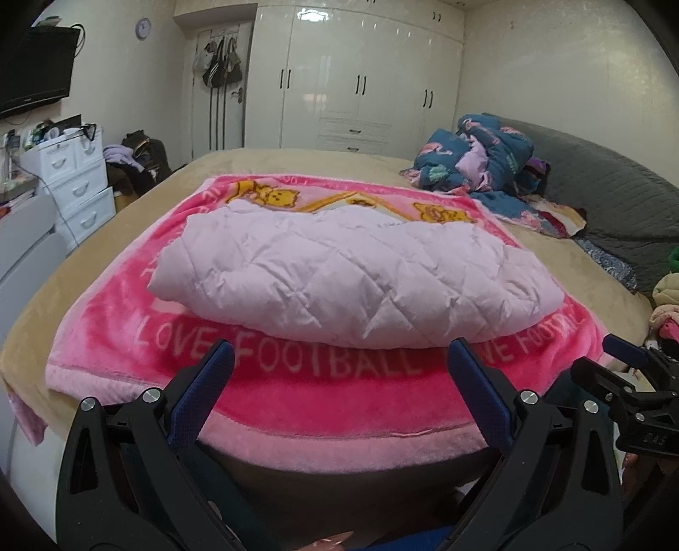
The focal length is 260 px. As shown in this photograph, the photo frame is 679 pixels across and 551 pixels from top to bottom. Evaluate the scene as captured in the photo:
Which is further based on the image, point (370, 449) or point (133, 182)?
point (133, 182)

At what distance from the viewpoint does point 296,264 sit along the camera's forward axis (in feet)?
0.901

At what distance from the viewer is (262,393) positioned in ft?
0.817

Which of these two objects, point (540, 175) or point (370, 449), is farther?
point (540, 175)

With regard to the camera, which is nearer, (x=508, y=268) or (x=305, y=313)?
(x=305, y=313)

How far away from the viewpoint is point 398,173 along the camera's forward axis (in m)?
1.381

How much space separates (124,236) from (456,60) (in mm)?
3496

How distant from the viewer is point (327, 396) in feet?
0.849

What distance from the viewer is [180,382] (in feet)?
0.243

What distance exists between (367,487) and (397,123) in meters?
3.079

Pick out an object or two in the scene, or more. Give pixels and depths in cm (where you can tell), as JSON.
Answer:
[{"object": "white wardrobe", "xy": [361, 85], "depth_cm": 227.2}, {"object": "grey headboard", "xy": [594, 182]}, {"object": "pale lilac quilted garment", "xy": [340, 271], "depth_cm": 27.6}, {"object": "tan bed", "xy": [127, 212], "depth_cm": 60.9}]

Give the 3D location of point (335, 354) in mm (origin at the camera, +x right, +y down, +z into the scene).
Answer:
(-4, 103, 306)

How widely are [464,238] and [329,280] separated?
27.8 cm

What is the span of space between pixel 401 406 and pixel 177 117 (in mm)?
3666

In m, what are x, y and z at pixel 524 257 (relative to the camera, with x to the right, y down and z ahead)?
(0.313, -0.022, 0.362)

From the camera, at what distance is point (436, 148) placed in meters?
1.214

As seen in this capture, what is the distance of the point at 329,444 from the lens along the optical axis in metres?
0.215

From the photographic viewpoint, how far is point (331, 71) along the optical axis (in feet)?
7.035
